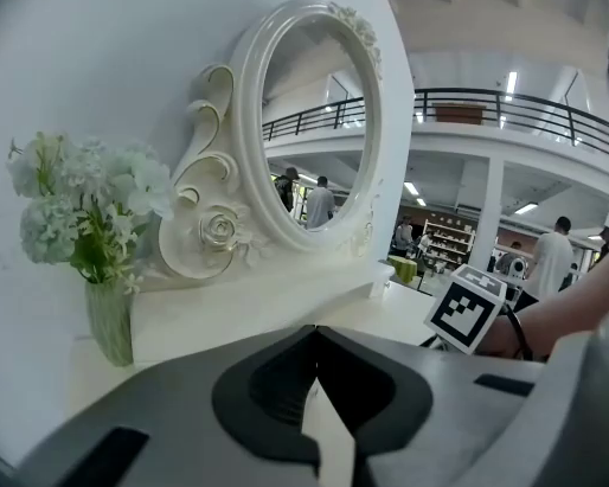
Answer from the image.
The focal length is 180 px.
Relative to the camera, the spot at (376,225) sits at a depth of 75.3 cm.
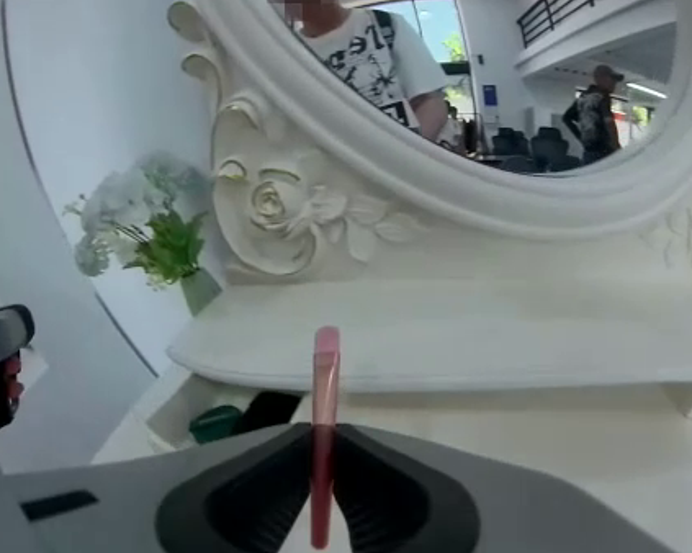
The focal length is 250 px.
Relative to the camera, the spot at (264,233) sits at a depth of 25.9 cm.
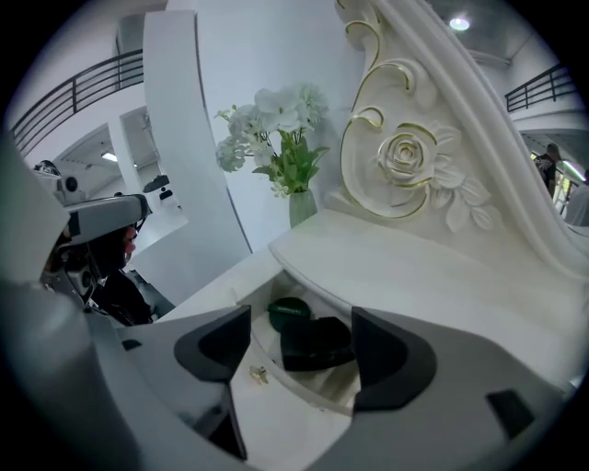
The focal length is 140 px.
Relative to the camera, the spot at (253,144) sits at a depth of 11.4 cm.
